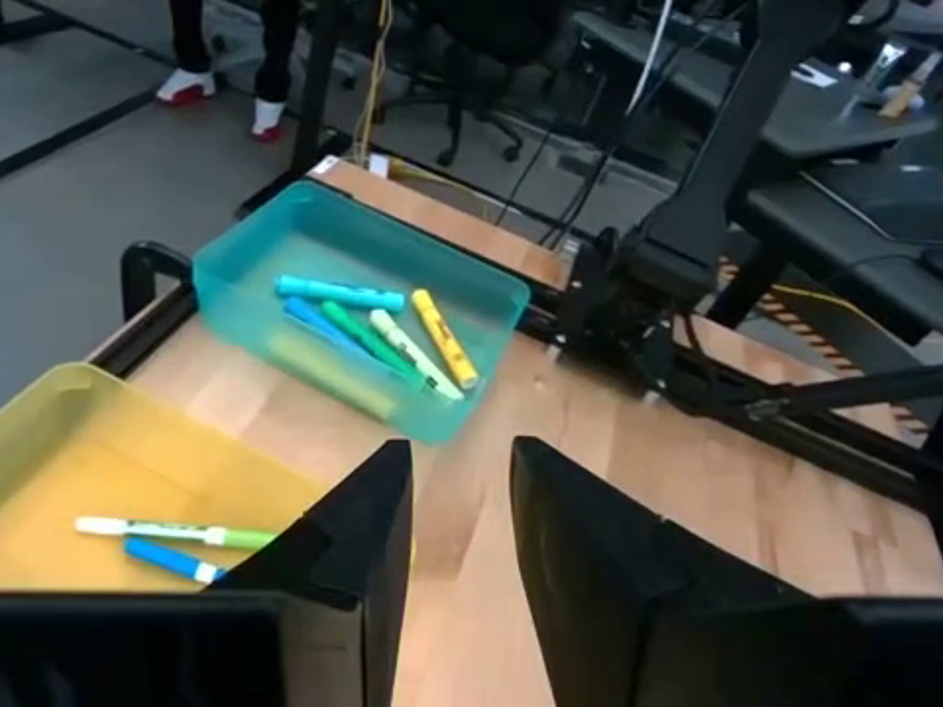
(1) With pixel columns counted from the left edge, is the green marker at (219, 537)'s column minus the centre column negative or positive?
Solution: Negative
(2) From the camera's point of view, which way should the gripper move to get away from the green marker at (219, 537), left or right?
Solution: Right
